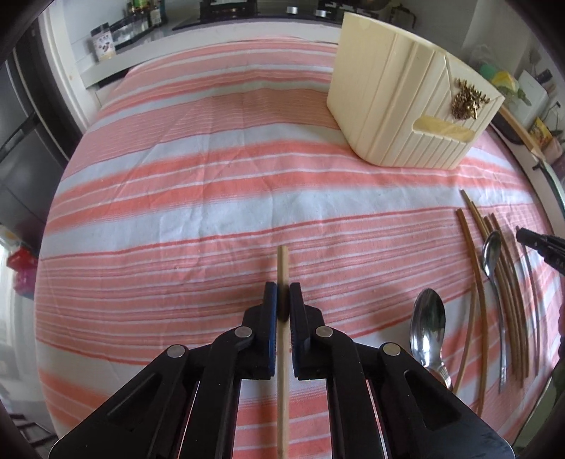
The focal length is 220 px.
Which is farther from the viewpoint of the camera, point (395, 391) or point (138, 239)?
point (138, 239)

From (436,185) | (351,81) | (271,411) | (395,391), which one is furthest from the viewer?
(436,185)

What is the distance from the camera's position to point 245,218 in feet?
0.491

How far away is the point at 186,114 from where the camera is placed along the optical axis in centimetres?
20.1

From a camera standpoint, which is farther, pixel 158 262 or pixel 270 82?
pixel 270 82

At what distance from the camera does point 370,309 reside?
12.7 cm

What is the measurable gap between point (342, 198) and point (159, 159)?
0.164m

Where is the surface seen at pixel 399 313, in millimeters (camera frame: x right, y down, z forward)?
(81, 54, 126)

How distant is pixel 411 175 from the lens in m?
0.182

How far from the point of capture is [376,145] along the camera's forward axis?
16.6 cm

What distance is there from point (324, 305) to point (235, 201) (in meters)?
0.094

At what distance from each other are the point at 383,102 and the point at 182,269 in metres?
0.190

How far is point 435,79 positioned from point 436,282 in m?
0.154

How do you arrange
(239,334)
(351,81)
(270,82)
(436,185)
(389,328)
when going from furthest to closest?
(270,82) → (436,185) → (351,81) → (389,328) → (239,334)

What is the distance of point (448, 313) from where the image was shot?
125 mm

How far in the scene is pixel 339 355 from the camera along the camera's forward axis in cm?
6.1

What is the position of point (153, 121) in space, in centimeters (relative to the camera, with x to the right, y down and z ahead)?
(-14.7, -13.1, 19.8)

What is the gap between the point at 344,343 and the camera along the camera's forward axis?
0.217 ft

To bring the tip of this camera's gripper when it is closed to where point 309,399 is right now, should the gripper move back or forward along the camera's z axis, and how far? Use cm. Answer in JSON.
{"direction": "back", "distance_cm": 3.0}

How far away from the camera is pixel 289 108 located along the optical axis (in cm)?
21.1

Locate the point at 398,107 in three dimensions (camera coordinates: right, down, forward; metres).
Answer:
(0.089, -0.096, 0.127)

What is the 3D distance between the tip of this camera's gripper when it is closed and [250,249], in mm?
32

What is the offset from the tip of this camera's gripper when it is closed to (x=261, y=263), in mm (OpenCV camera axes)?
(-12, -16, 6)

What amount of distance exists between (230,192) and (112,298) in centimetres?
12.0

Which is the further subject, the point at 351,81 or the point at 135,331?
the point at 351,81

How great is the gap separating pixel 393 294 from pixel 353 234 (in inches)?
2.05

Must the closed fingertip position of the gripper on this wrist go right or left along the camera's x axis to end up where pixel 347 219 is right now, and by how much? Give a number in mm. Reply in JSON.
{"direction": "right", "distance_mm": 49}
